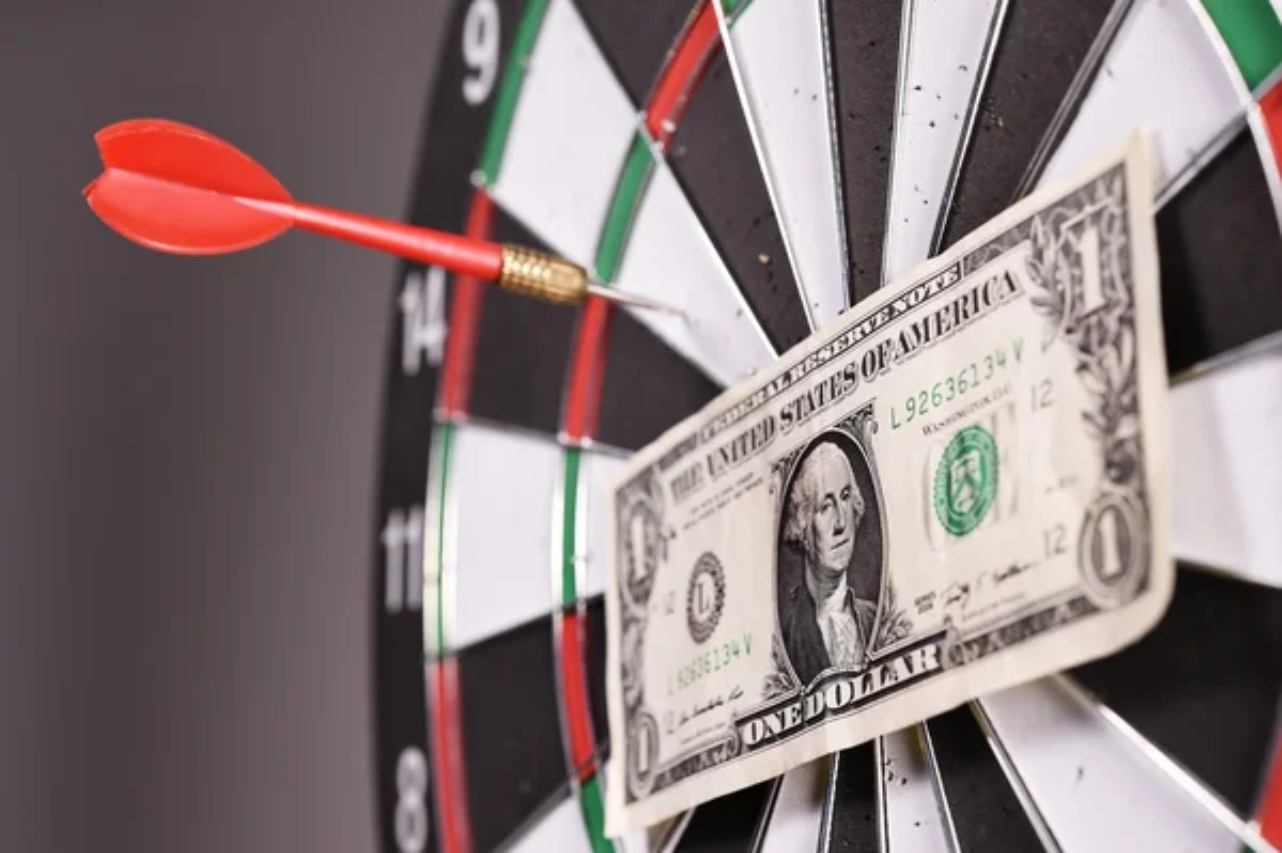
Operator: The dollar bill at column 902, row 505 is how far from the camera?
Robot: approx. 0.450 m
